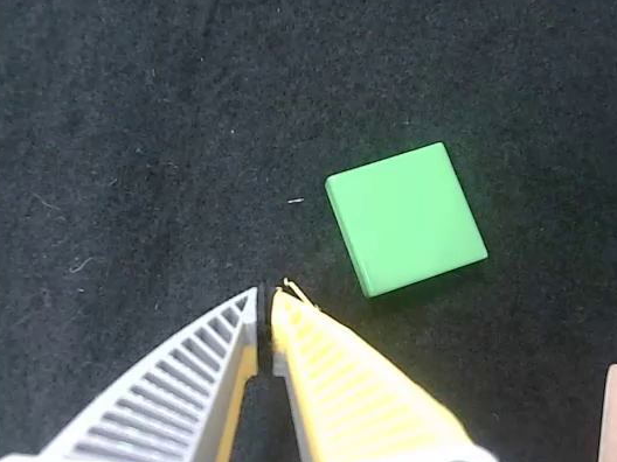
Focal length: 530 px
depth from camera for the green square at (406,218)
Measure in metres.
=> 0.146
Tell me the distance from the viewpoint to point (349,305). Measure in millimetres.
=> 150
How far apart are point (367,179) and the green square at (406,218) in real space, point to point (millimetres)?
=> 15
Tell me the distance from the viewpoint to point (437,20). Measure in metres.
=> 0.165
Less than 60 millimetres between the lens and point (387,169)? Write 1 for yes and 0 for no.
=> 0
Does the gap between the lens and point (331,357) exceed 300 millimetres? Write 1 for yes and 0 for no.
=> 0
